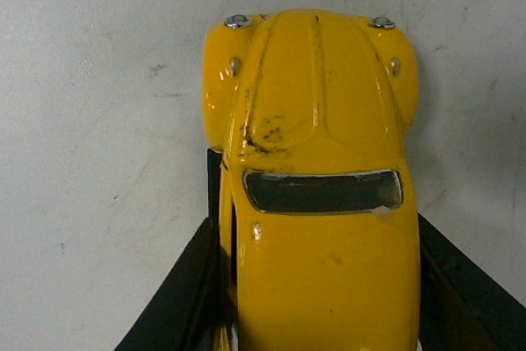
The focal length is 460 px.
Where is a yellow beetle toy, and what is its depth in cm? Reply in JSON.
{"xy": [316, 191], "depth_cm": 8.0}
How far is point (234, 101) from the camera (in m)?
0.088
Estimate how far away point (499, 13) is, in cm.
10.8
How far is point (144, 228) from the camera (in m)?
0.110
